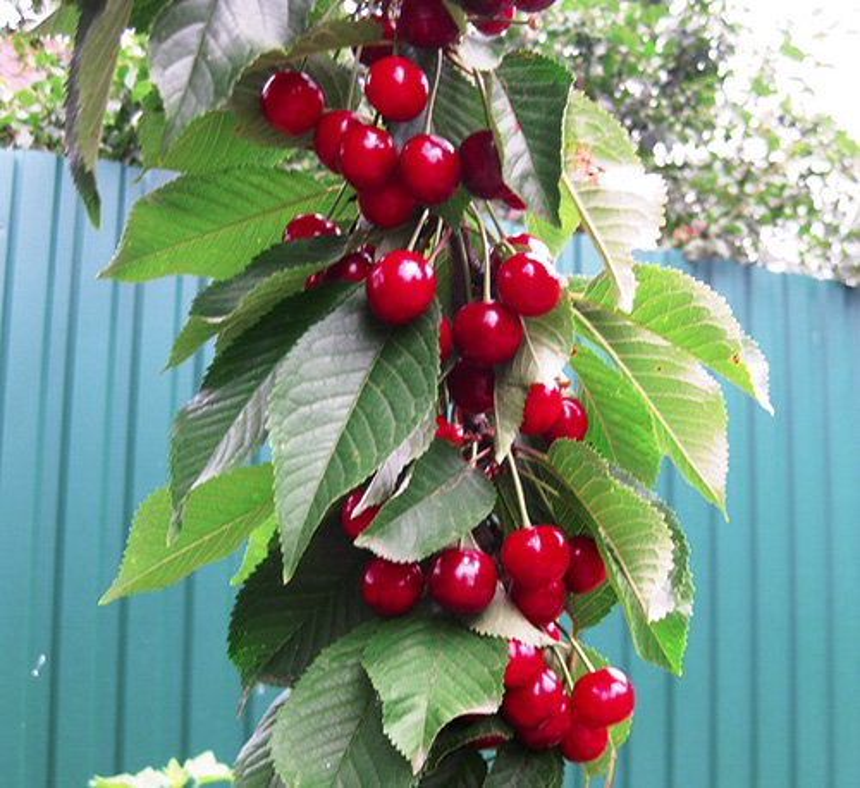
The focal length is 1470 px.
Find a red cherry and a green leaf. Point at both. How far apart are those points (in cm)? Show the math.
Red cherry: at (399, 286), depth ≈ 41.8 cm
Green leaf: at (344, 410), depth ≈ 41.4 cm
Gap in the image plane ≈ 3.8 cm
Depth gap = 41.8 − 41.4 = 0.4 cm
Straight-line distance = √(gap in the image plane² + depth gap²) = √(3.8² + 0.4²) = 3.8 cm
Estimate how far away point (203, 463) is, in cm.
42.5
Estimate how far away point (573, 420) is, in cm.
48.7
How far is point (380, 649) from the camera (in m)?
0.421
